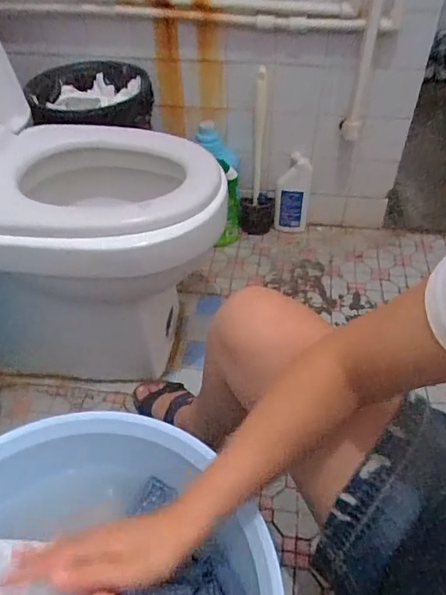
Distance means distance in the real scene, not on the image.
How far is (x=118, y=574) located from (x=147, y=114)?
2.809 ft

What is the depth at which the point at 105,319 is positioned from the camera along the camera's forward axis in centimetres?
90.6

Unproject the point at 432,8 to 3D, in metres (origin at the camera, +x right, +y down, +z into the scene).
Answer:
(0.445, -0.612, 0.978)

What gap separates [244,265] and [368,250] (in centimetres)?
34.6

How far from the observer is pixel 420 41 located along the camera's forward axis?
102.7cm

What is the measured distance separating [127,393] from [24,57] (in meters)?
0.86

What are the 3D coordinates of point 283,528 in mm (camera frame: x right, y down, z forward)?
(98, 373, 744)

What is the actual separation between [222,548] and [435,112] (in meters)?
2.57

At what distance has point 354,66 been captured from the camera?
104.6 cm

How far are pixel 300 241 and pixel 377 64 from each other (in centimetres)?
46.6

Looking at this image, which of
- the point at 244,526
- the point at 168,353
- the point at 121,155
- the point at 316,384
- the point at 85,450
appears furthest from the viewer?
the point at 168,353

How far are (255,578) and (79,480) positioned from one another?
259 millimetres

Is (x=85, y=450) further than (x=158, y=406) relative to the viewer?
No

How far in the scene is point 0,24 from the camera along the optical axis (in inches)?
42.26

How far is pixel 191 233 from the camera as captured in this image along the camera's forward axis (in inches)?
27.12

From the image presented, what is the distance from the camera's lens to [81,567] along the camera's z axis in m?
0.36

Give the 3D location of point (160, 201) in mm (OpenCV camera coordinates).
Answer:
(-92, -141, 678)

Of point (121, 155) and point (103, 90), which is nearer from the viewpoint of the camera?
point (121, 155)

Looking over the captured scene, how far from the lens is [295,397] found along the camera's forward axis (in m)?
0.40

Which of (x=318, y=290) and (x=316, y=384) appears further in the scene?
(x=318, y=290)

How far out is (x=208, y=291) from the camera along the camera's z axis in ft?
3.80

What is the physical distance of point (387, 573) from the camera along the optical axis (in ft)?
1.41

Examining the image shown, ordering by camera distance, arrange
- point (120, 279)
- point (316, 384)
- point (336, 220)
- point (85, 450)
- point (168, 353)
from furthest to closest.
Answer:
1. point (336, 220)
2. point (168, 353)
3. point (120, 279)
4. point (85, 450)
5. point (316, 384)
